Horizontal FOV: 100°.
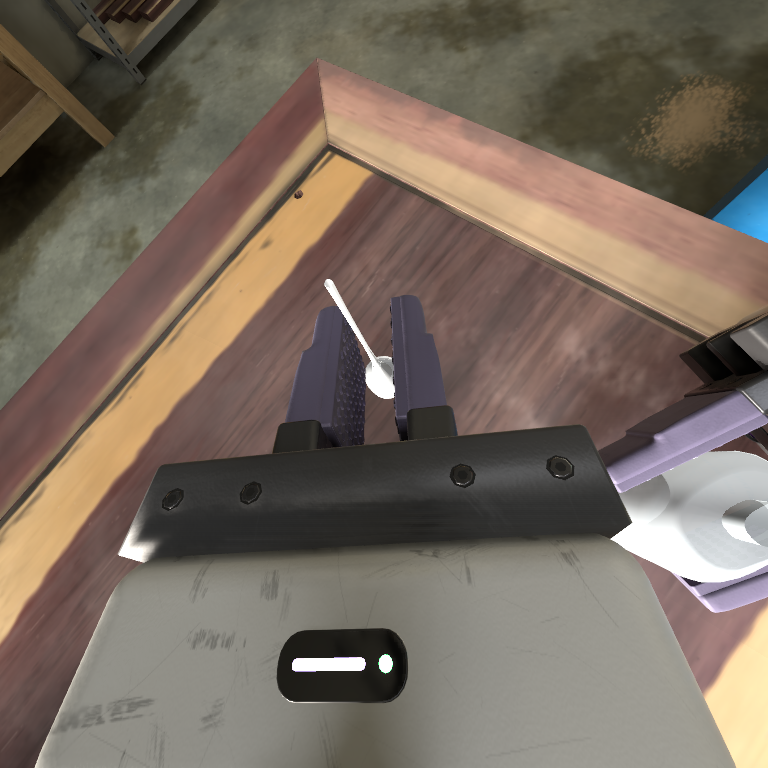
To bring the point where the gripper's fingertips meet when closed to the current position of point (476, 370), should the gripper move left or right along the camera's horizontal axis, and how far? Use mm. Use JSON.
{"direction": "right", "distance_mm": 61}

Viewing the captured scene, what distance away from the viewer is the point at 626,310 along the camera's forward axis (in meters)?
0.194

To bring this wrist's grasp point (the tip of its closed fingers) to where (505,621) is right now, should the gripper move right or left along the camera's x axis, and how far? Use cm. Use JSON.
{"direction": "right", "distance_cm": 2.0}

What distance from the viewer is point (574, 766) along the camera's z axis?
0.122ft

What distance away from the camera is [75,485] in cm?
23.7

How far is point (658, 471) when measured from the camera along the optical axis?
0.386ft

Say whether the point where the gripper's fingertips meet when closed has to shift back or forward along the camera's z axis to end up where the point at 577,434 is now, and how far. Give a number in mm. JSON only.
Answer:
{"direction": "back", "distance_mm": 67}

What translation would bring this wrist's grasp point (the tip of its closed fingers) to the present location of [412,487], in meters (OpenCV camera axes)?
(0.008, 0.038, -0.068)

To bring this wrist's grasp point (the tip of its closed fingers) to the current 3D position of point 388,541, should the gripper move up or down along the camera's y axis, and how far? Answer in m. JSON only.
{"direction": "down", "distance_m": 0.046}

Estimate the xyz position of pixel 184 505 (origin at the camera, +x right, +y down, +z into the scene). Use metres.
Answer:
(-0.042, 0.025, 0.068)

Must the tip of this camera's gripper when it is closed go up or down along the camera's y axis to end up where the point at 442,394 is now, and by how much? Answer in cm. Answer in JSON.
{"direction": "down", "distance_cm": 2.1}

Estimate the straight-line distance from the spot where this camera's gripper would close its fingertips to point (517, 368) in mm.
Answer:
109

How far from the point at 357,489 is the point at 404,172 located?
0.261 m

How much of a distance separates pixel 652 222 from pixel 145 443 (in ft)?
1.225

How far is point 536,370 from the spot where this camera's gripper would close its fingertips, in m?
0.116

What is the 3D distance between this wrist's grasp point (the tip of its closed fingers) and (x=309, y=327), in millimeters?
116

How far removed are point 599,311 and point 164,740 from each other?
0.241 meters

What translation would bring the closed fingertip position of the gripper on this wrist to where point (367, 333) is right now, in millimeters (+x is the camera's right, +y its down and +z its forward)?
(-9, -17, 92)

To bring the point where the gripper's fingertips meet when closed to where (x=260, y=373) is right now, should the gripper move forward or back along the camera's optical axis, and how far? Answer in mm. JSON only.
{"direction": "forward", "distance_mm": 100}

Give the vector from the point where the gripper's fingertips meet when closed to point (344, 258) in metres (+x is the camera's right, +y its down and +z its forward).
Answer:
(-0.027, -0.075, 0.110)
